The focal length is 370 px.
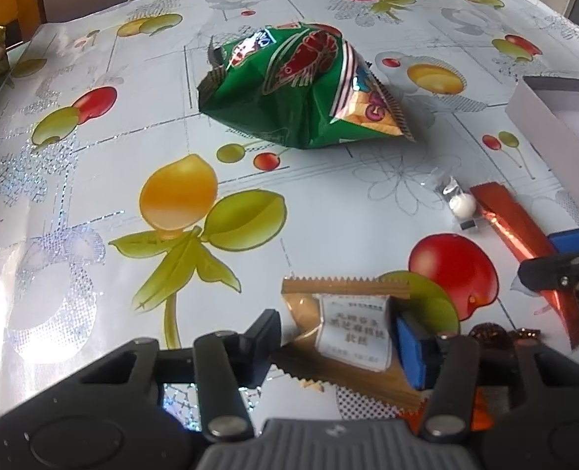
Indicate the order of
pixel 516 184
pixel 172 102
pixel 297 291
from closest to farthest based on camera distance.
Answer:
pixel 297 291
pixel 516 184
pixel 172 102

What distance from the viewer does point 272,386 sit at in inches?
6.26

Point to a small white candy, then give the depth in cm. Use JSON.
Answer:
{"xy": [460, 203], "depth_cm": 20.0}

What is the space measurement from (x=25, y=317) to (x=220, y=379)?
17.6cm

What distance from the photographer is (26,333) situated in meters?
0.171

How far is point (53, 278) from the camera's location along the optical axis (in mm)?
192

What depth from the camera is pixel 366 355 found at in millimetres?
124

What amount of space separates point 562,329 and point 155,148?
0.960 feet

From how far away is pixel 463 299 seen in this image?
179 millimetres

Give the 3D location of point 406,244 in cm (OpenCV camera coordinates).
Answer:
(6.6, 0.6, 20.0)

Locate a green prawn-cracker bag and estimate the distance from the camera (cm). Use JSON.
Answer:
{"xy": [298, 97], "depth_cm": 20.0}

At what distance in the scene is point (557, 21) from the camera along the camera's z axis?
0.390 metres

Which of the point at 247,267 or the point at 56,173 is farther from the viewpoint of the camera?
the point at 56,173

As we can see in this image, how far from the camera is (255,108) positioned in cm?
19.5

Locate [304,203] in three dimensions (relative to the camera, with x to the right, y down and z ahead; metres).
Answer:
(0.009, -0.019, 0.218)

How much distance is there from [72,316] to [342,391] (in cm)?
15.1

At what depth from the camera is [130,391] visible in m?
0.067

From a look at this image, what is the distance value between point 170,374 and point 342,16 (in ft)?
1.379

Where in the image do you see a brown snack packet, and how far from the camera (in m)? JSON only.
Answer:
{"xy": [352, 330], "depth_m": 0.128}

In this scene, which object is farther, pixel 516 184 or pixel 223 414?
pixel 516 184
